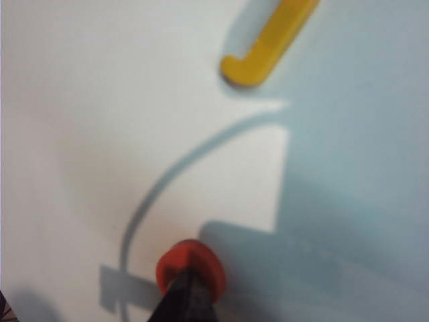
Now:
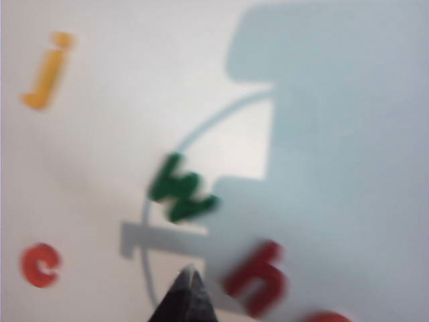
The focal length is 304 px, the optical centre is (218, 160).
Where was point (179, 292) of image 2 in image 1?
on the gripper
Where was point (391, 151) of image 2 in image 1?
out of view
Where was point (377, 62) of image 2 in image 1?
out of view
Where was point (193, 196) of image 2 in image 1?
out of view
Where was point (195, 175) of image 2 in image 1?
out of view
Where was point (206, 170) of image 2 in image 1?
out of view
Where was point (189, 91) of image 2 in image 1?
out of view
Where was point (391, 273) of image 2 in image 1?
out of view
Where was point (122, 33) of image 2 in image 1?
out of view
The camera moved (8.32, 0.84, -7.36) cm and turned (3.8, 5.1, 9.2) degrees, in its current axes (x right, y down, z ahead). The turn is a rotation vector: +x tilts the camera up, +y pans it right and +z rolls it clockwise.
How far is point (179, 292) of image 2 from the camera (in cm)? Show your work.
In image 1: it moves with the camera, so can't triangulate
Depth: about 8.4 cm
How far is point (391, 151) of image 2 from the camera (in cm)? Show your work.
In image 1: out of view, so can't triangulate
Depth: about 11.4 cm
